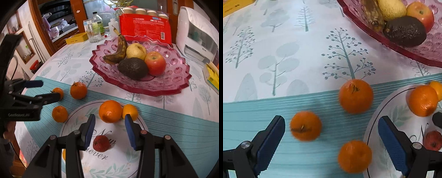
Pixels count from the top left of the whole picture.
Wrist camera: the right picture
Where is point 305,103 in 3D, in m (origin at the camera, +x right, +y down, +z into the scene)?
(-0.040, 0.022, 0.195)

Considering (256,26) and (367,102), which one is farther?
(256,26)

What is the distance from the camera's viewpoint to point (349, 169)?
0.130 m

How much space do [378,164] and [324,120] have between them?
99mm

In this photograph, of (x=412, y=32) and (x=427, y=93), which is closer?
(x=427, y=93)

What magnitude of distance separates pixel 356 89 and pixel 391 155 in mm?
90

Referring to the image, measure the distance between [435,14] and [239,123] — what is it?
47.0 cm

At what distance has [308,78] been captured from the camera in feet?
0.689

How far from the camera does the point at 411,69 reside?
0.207 m

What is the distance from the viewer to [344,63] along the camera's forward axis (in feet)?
0.712

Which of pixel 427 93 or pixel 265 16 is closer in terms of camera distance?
pixel 427 93

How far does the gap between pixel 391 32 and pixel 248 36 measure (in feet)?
1.022

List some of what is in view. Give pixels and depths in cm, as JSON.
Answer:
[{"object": "small red fruit", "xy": [433, 140], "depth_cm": 13.7}]

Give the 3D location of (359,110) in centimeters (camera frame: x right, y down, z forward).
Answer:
(3.3, 2.7, 16.3)

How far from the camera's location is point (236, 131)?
179 millimetres

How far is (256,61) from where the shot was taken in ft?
0.753

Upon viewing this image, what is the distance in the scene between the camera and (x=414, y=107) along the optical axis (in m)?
0.160

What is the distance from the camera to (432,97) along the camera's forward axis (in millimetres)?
148
